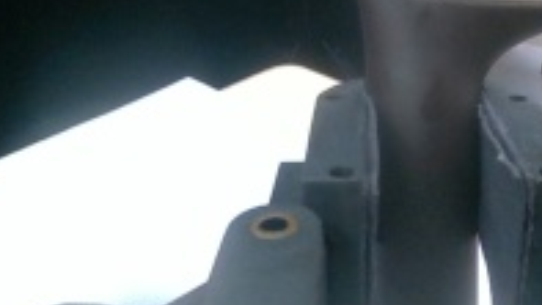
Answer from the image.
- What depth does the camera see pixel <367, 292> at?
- Its depth is about 8.2cm.
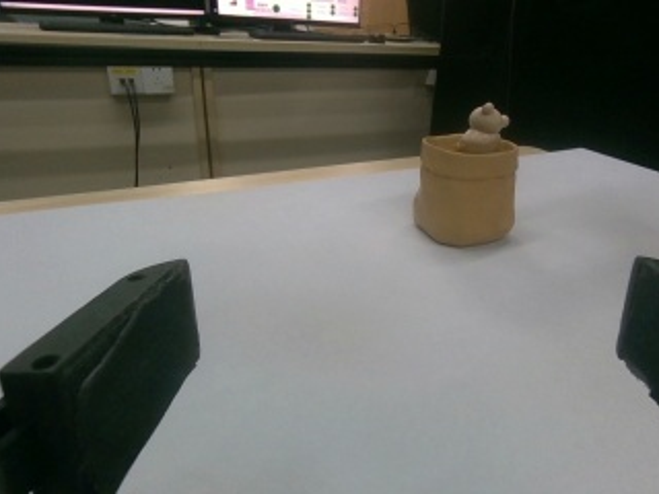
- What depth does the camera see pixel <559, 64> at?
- Its depth is about 103.7cm.
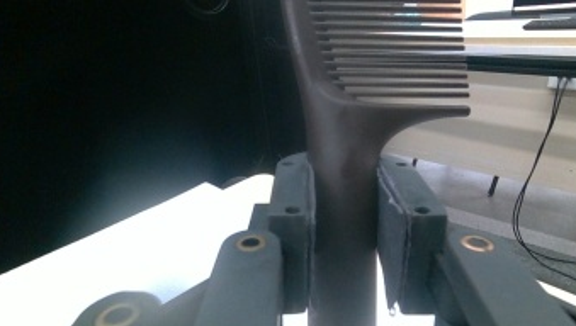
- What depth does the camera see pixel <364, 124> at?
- Its depth is about 8.1cm.
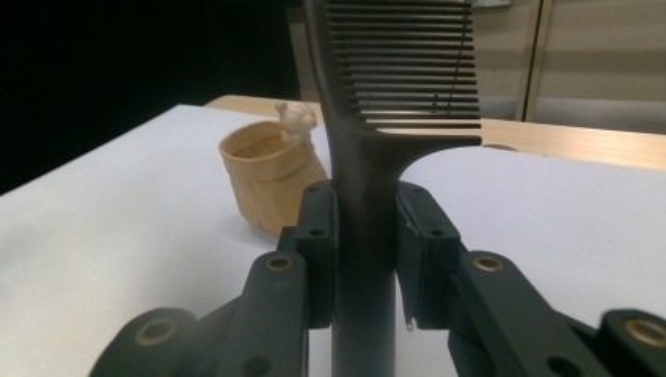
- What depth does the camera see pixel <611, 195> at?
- Its depth is about 26.0cm.
